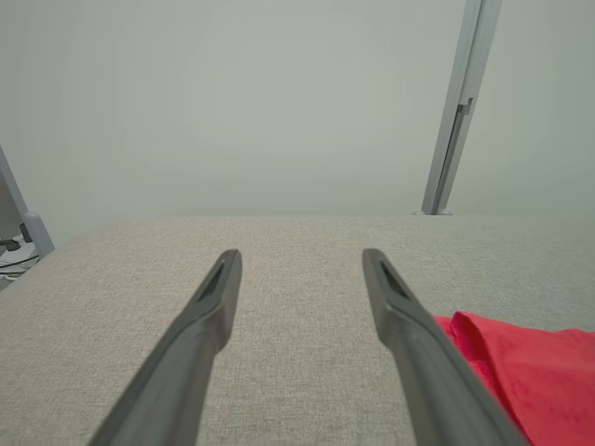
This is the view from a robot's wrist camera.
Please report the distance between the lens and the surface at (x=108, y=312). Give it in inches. Looks like 10.5 in.
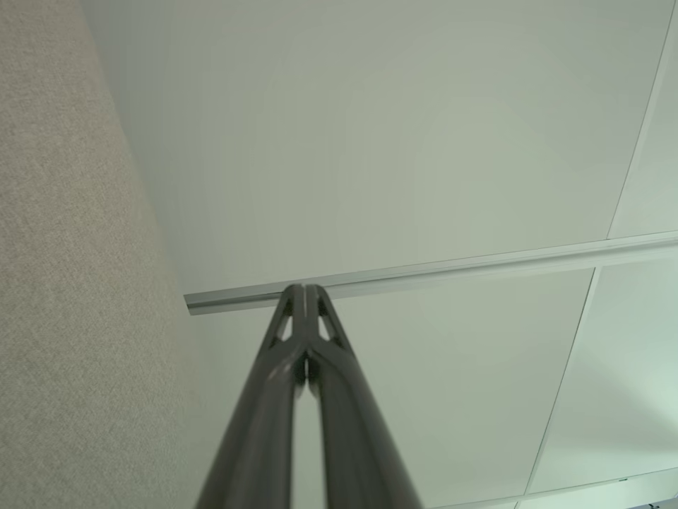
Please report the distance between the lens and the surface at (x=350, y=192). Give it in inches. Looks like 28.5 in.
